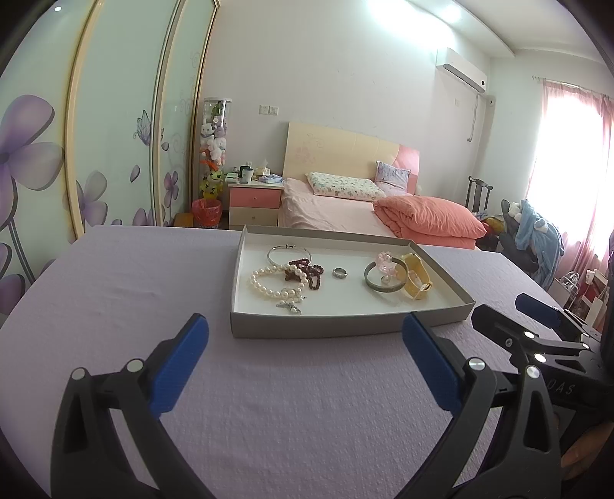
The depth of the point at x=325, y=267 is 36.6 centimetres.
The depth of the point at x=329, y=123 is 206.3 centimetres.
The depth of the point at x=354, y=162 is 223.0 centimetres.
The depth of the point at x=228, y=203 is 204.5 centimetres.
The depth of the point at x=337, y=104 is 198.3 centimetres.
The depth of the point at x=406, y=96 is 201.9 centimetres.
